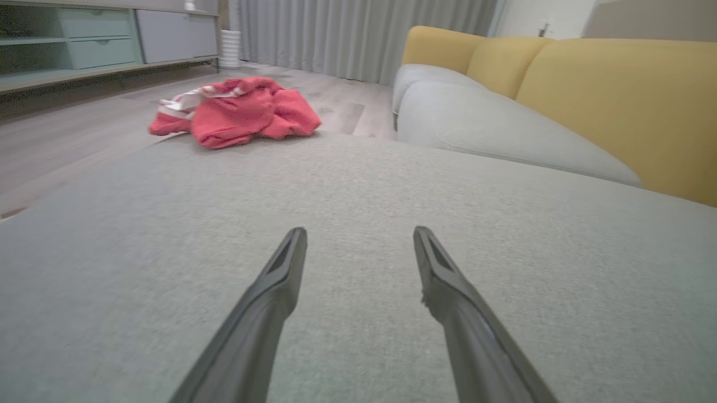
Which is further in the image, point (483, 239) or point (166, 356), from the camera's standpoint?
point (483, 239)

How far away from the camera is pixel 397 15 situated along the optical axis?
123.58 inches

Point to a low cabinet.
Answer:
(84, 45)

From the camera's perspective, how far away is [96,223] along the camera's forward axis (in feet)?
0.689

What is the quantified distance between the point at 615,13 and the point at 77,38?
2.767m

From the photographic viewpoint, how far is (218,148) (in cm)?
34.1

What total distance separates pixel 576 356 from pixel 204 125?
42.0 centimetres

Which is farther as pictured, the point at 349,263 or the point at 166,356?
the point at 349,263

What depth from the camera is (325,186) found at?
0.930ft

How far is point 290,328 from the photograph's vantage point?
0.162m

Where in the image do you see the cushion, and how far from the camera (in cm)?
(358, 229), 23.3 cm

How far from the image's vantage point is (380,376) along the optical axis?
148 millimetres

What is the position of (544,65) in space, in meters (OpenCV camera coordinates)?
(0.902, -0.725, 1.295)

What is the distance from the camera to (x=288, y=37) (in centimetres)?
337.5

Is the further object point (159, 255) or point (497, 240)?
point (497, 240)

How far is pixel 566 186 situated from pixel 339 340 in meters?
0.374

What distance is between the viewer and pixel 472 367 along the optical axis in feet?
0.200

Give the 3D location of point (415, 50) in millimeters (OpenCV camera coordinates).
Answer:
(539, -1554, 2570)

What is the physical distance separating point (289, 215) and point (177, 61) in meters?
2.559
